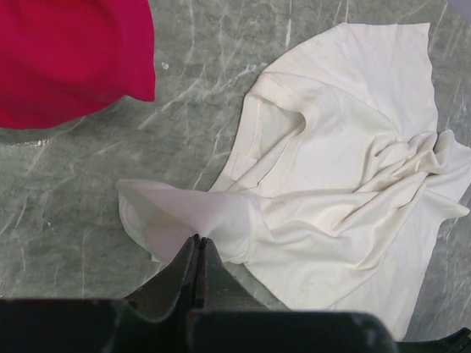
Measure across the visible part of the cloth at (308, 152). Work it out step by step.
True size ≈ 36.1 cm
Endpoints: (261, 282), (356, 24)
Size in the image = √((356 - 261)² + (282 - 24)²) = 275 px
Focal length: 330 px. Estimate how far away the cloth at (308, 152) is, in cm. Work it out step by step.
Depth = focal length · true size / size in the image = 330 · 36.1 / 275 = 43.3 cm
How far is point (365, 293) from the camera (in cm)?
50.7
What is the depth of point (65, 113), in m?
0.201
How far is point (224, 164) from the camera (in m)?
0.359
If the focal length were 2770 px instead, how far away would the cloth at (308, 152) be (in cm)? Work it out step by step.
Depth = focal length · true size / size in the image = 2770 · 36.1 / 275 = 363.6 cm
